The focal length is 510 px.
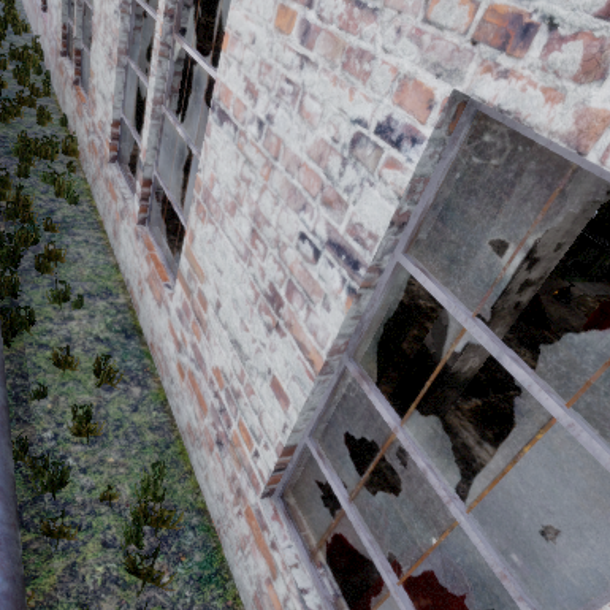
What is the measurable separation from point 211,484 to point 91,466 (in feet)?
4.15

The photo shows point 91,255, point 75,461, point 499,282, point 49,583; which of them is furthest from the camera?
point 91,255

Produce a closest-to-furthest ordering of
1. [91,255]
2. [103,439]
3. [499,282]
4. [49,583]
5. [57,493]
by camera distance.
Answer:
[49,583] < [57,493] < [103,439] < [499,282] < [91,255]

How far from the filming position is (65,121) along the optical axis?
447 inches

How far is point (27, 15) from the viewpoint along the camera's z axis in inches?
707

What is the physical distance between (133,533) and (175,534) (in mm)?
454

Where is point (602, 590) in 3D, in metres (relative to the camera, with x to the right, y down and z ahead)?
(3.09, 3.01, 5.45)

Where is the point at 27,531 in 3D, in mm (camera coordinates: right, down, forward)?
(-2490, 2034, 4174)

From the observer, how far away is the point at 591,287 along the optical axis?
43.1ft

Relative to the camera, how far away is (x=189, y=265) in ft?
16.9

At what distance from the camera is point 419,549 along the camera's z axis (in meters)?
4.12

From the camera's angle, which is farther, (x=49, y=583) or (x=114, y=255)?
(x=114, y=255)

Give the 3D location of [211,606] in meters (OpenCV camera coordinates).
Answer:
(-0.83, 2.66, 4.22)

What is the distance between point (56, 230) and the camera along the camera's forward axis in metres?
7.97

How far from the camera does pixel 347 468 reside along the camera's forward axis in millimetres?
5903

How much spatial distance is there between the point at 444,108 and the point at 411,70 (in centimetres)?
30

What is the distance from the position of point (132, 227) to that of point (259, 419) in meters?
4.19

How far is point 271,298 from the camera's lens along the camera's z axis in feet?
12.2

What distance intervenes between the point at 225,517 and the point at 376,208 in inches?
130

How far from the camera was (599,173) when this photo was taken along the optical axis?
1.95m

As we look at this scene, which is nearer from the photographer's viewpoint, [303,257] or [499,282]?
[303,257]

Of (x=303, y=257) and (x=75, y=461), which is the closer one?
(x=303, y=257)

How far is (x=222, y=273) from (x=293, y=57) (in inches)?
70.9
